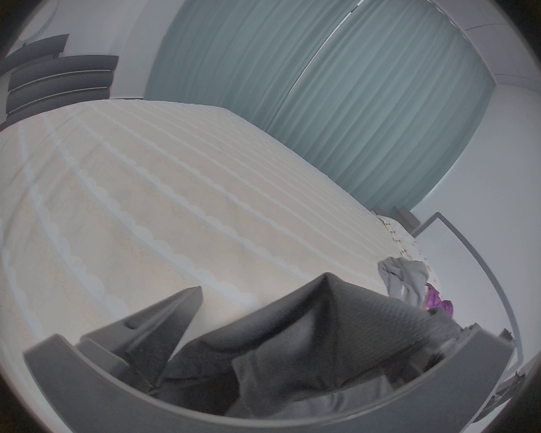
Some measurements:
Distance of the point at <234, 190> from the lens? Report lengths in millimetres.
approximately 290 mm
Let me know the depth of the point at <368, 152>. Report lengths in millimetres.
approximately 1160 mm
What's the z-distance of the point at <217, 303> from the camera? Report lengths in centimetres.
approximately 13.8 cm
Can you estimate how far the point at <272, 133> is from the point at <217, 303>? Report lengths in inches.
approximately 55.2 in
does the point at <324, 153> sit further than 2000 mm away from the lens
nope
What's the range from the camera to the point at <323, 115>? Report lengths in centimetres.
approximately 109.4 cm
